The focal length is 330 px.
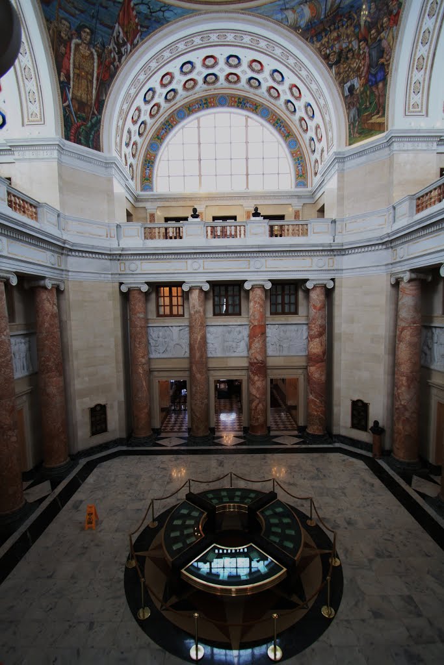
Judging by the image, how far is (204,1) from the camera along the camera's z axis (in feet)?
36.2

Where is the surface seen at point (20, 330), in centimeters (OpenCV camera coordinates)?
(-626, -5, 1040)

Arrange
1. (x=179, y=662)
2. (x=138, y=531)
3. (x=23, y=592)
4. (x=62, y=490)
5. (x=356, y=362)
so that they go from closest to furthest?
(x=179, y=662) → (x=23, y=592) → (x=138, y=531) → (x=62, y=490) → (x=356, y=362)

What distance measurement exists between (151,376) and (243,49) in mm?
13267

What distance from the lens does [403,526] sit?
26.0 ft

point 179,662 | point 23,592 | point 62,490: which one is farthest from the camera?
point 62,490

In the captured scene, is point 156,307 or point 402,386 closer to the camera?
point 402,386

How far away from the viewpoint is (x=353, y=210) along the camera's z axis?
39.5 ft

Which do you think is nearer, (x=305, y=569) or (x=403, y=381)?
(x=305, y=569)

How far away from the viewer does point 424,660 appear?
509 cm

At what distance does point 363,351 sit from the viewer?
39.6 feet

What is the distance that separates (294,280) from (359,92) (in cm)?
671

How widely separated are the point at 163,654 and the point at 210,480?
15.2 feet

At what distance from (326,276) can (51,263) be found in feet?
31.3

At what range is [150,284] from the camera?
13328mm

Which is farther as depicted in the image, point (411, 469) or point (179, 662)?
point (411, 469)

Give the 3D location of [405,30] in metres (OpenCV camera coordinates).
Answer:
(5.63, -9.23, 10.23)

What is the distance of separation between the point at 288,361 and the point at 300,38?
1151 cm

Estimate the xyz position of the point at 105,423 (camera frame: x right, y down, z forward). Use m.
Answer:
(-4.39, 3.45, 12.64)

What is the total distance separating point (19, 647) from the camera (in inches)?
209

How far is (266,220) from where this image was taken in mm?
12406

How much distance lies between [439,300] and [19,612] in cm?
1260

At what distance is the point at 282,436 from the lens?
13602mm
